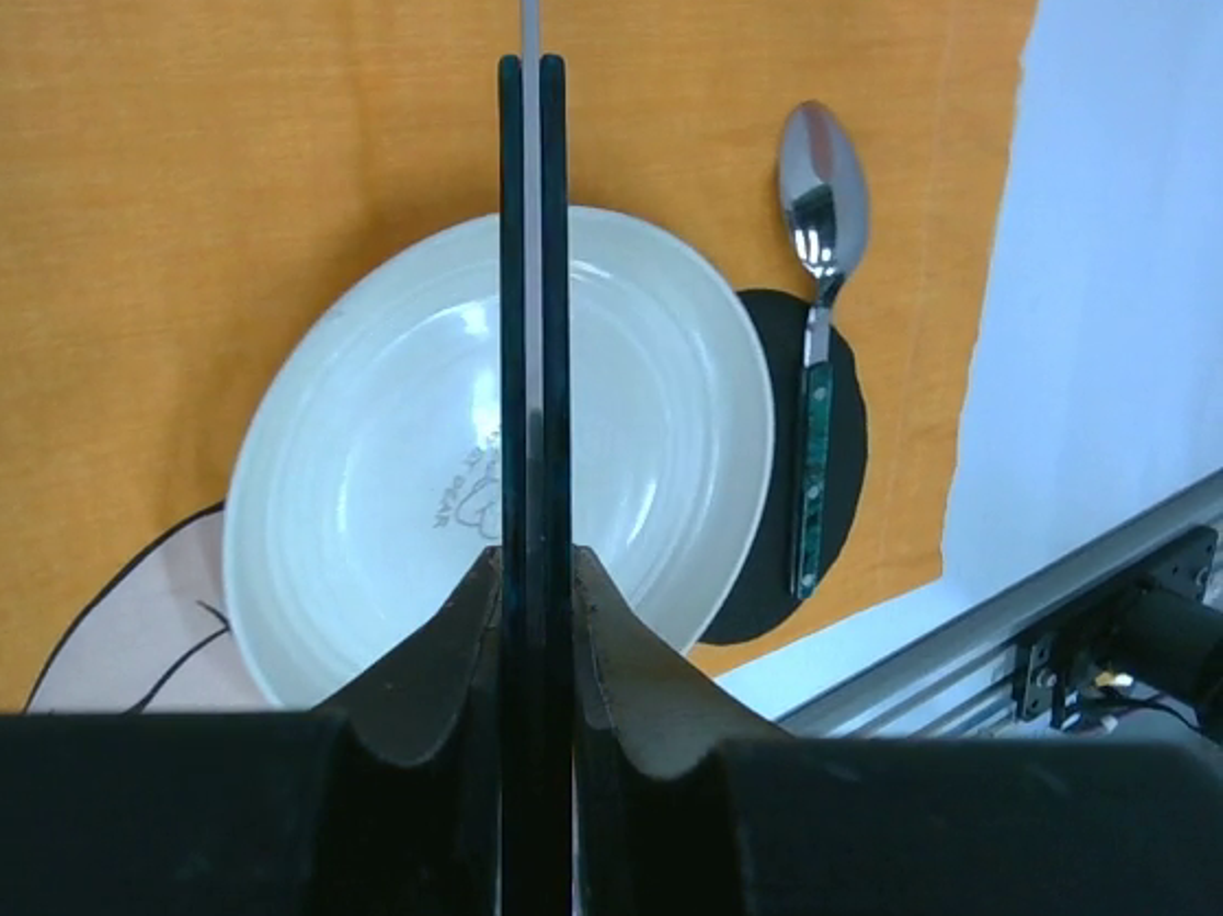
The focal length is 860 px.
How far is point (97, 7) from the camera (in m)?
0.196
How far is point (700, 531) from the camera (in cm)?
33.3
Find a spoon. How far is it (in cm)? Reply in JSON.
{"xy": [820, 182], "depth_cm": 31.5}
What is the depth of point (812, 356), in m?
0.342
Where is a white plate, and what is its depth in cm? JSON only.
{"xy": [362, 507], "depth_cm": 27.0}
